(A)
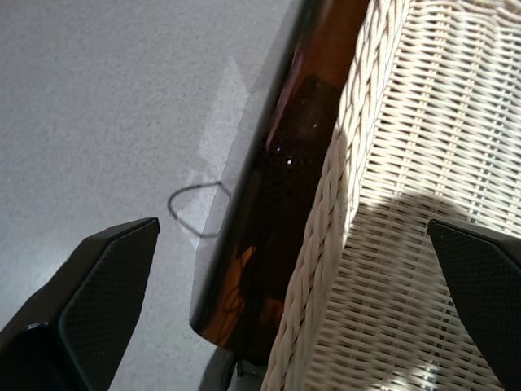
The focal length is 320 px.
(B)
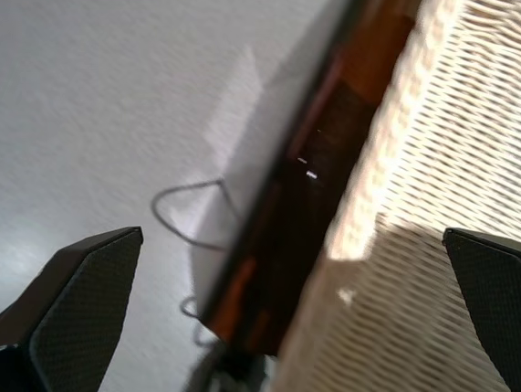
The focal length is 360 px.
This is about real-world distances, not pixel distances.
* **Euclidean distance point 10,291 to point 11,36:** 14.8 in
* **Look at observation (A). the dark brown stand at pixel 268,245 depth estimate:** 7.2 in
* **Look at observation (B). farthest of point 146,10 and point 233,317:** point 146,10
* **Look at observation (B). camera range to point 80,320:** 3.0 in
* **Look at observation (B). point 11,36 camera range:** 20.7 in
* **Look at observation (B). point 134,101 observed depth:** 20.6 in
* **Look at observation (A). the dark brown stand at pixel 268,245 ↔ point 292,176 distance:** 1.6 in
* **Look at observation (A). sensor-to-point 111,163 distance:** 19.6 in
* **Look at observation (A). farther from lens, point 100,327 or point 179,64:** point 179,64
